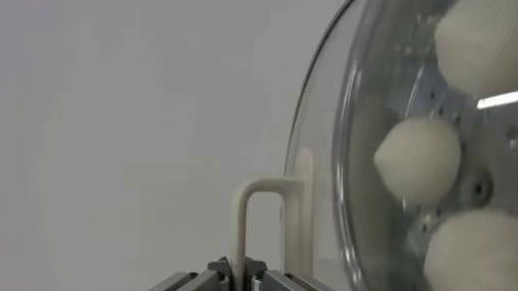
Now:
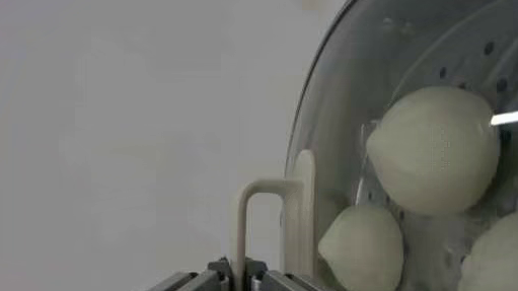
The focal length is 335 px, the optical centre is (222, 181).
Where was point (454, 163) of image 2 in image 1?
out of view
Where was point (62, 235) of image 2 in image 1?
[107, 180]
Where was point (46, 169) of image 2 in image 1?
[92, 117]
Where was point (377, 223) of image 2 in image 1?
[433, 126]
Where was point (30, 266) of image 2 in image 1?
[77, 208]
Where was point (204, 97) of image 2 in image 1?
[244, 51]
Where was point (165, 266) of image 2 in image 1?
[205, 211]
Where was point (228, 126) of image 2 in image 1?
[267, 78]
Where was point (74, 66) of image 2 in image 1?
[121, 19]
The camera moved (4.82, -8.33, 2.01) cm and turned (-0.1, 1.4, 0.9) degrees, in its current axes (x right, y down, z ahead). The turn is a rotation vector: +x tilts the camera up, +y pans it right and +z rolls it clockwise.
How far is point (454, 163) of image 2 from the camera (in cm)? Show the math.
Same point in image 1: out of view, so can't triangulate
Estimated depth ≈ 17.6 cm
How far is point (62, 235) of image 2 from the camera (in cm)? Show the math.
Same point in image 1: (107, 180)
Lens distortion: small
With the camera's turn undone = (107, 180) rotated by (0.1, -1.4, -0.9) degrees = (98, 181)
Shift in y = 181 − 235 = -54 px
Pixels from centre = 181 − 181 = 0 px
Depth = (focal length × move down − pixels from centre × move ahead) ÷ shift = (335 × (-8.33) − 0 × 2.01) ÷ (-54) = (-2790.55 − 0) ÷ (-54) = -2790.55 ÷ (-54) = 51.7 cm
